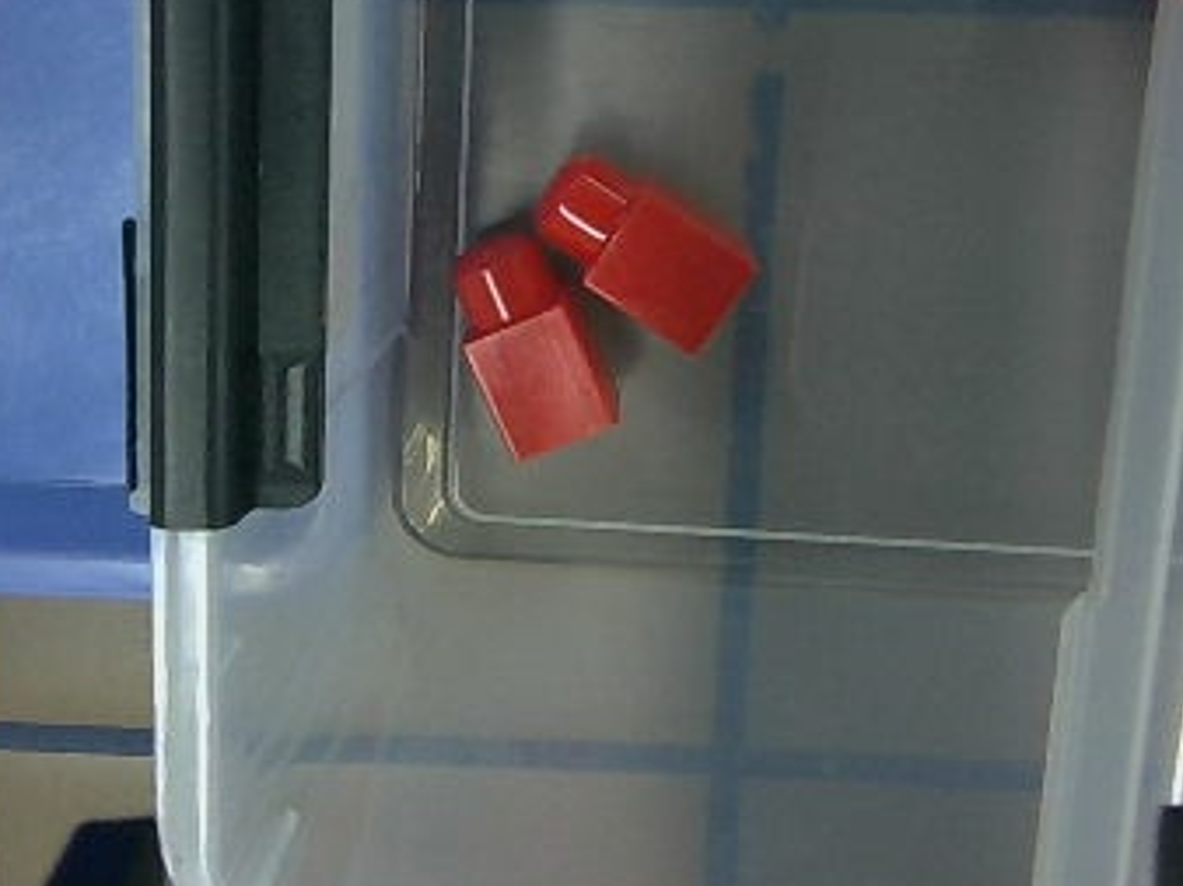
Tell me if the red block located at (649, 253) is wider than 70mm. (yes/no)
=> no
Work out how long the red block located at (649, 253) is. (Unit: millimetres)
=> 56mm
